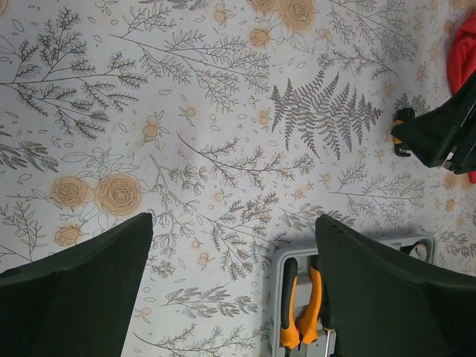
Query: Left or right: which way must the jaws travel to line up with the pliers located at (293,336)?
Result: Right
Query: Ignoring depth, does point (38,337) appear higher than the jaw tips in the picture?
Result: No
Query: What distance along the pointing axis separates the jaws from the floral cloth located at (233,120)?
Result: About 15.7 centimeters
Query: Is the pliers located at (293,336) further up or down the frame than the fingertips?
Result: Down
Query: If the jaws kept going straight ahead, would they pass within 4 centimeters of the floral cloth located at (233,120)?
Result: No
